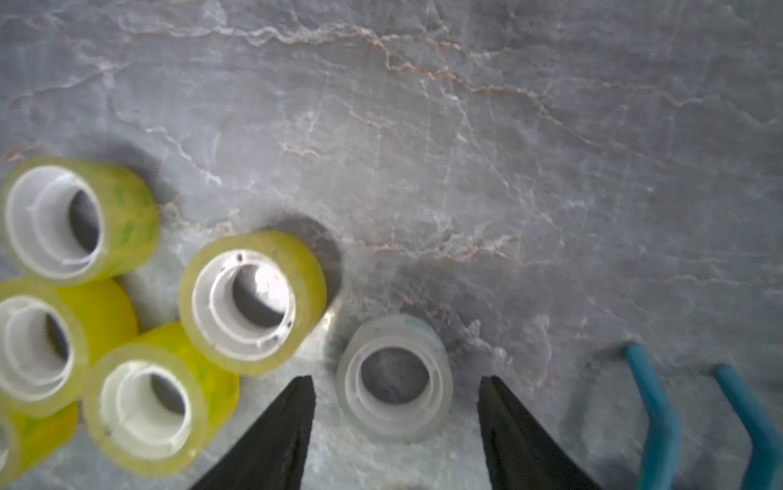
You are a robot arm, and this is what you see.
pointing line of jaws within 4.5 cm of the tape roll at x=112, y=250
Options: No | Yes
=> No
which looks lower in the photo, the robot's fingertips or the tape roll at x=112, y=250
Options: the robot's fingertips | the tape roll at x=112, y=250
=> the robot's fingertips
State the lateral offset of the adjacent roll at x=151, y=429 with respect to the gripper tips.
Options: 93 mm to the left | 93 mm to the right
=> 93 mm to the left
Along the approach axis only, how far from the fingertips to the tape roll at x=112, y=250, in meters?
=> 0.021 m.
